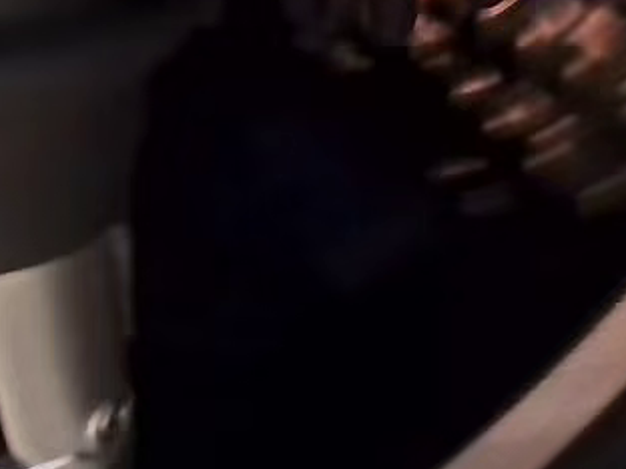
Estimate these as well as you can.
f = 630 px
Q1. Distance of point x=97, y=107 from the lens?
(A) 0.256 meters
(B) 0.099 meters
(C) 0.062 meters
(D) 0.159 meters
A1. (C) 0.062 meters

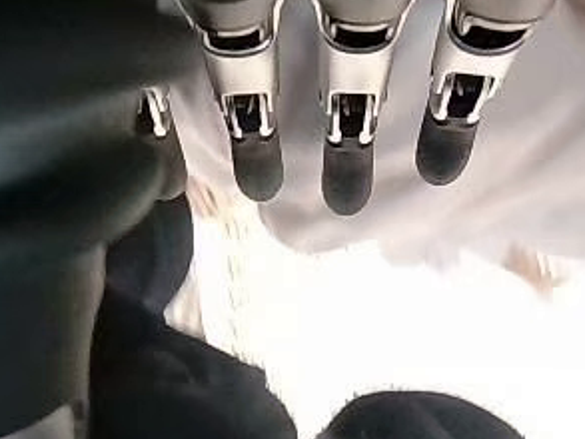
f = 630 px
Q2. Distance of point x=452, y=102 from the lens?
(A) 0.146 meters
(B) 0.253 meters
(C) 0.084 meters
(D) 0.049 meters
A2. (A) 0.146 meters

